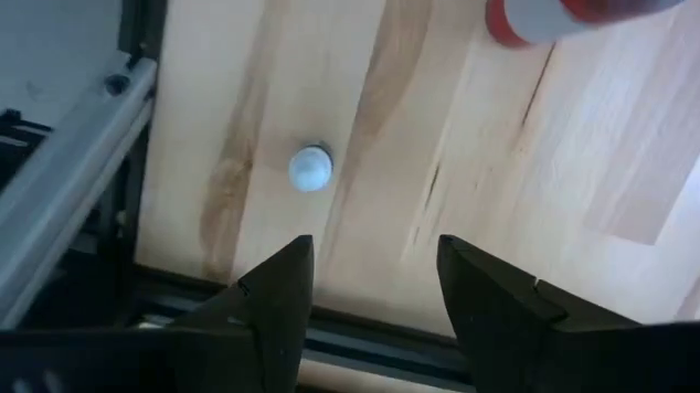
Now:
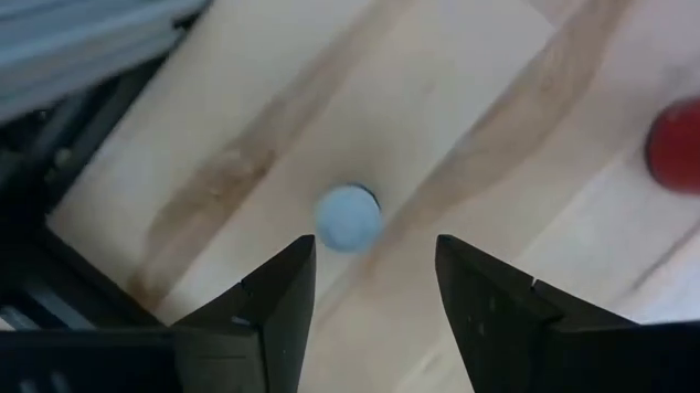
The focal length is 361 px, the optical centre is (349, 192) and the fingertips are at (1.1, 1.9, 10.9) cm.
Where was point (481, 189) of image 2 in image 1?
[394, 107]
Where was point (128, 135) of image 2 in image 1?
[154, 184]
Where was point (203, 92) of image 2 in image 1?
[186, 131]
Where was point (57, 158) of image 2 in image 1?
[119, 219]
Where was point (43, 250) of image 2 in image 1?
[146, 277]
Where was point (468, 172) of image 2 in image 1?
[380, 101]
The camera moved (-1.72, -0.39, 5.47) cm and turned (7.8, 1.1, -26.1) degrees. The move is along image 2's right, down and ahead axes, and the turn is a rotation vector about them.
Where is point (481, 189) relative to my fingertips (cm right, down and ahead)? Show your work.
Match in image 1: (394, 107)
Lens distortion: small
Corrected for the turn = (394, 107) rotated by (-7.8, -1.1, 26.1) degrees = (408, 182)
Parallax in x = 408 - 481 = -73 px
Pixels from centre = 408 - 349 = 59 px
Depth = (focal length * move right - pixels from centre * move ahead) / parallax = (361 * (-1.72) - 59 * 5.47) / (-73) = (-620.92 - 322.73) / (-73) = -943.65 / (-73) = 12.9 cm
Right of the camera = (x - centre x) * depth / focal length = (481 - 349) * 12.9 / 361 = 4.7 cm
Down from the camera = (y - centre y) * depth / focal length = (189 - 192) * 12.9 / 361 = -0.1 cm
Offset = (right, down, depth) - fingertips = (4.7, -0.1, 12.9) - (1.1, 1.9, 10.9) = (3.6, -2.0, 2.0) cm
Between the fingers? no
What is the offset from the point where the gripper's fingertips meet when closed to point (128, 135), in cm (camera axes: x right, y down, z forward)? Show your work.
Match in image 1: (154, 184)
Lens distortion: small
Corrected for the turn = (154, 184) rotated by (-7.8, -1.1, 26.1) degrees = (160, 145)
Parallax in x = 160 - 128 = 32 px
Pixels from centre = 160 - 349 = -189 px
Depth = (focal length * move right - pixels from centre * move ahead) / parallax = (361 * (-1.72) - (-189) * 5.47) / 32 = (-620.92 - (-1033.83)) / 32 = 412.91 / 32 = 12.9 cm
Right of the camera = (x - centre x) * depth / focal length = (128 - 349) * 12.9 / 361 = -7.9 cm
Down from the camera = (y - centre y) * depth / focal length = (135 - 192) * 12.9 / 361 = -2.0 cm
Offset = (right, down, depth) - fingertips = (-7.9, -2.0, 12.9) - (1.1, 1.9, 10.9) = (-9.0, -3.9, 2.0) cm
Between the fingers? no
